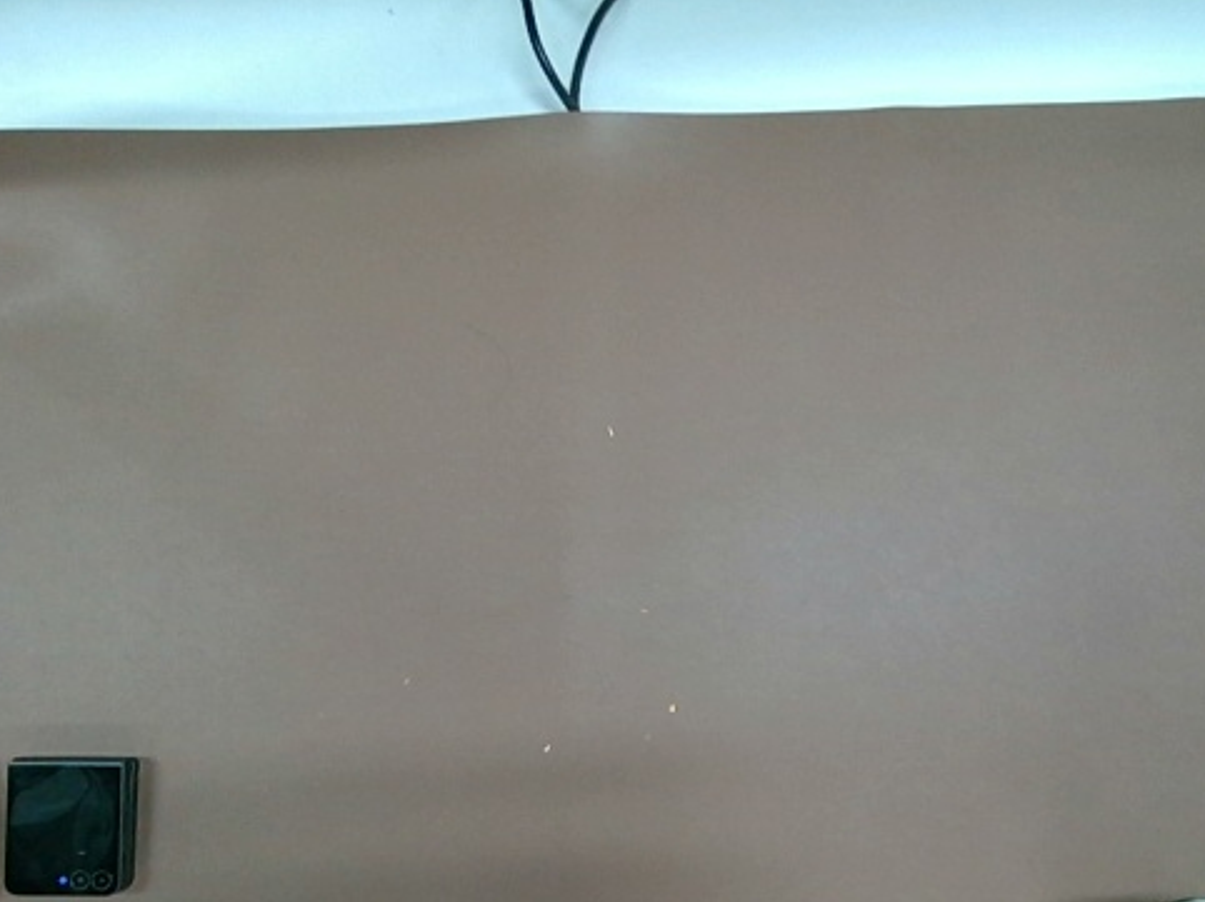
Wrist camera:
- Give me the width of the black phone @ (73, 805), please. Roughly is fine.
- Approx. 8 cm.
- What depth would a depth sensor at the camera report for the black phone @ (73, 805)? Roughly is fine.
- Approx. 59 cm.
